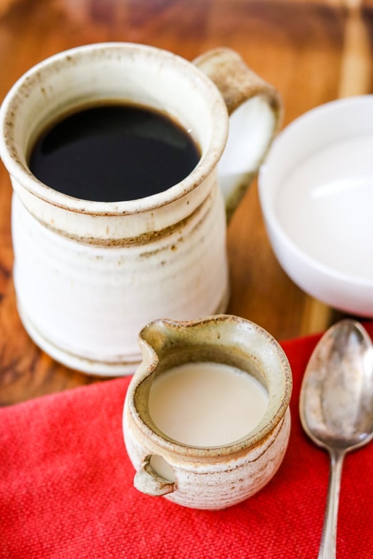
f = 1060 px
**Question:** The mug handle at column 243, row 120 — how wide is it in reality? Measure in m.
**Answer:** About 0.022 m.

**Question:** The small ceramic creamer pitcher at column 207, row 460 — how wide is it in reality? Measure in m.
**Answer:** About 0.070 m.

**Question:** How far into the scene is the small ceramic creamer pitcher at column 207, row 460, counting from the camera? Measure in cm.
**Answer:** Around 36.4 cm.

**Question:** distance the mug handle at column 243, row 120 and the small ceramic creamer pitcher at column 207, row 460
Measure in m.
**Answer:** approx 0.168 m

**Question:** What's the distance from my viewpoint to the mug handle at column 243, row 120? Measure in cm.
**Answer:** Looks like 46.7 cm.

